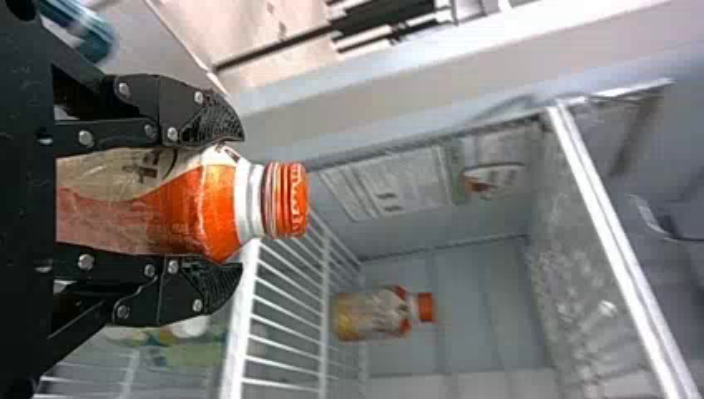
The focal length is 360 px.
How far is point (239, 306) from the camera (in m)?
0.30
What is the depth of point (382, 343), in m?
0.59
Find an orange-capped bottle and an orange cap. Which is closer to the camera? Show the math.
Orange-capped bottle: pixel (161, 200), depth ≈ 13.8 cm
Orange cap: pixel (425, 303), depth ≈ 44.1 cm
Comparison: 13.8 < 44.1
Answer: orange-capped bottle
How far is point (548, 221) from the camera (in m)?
0.41
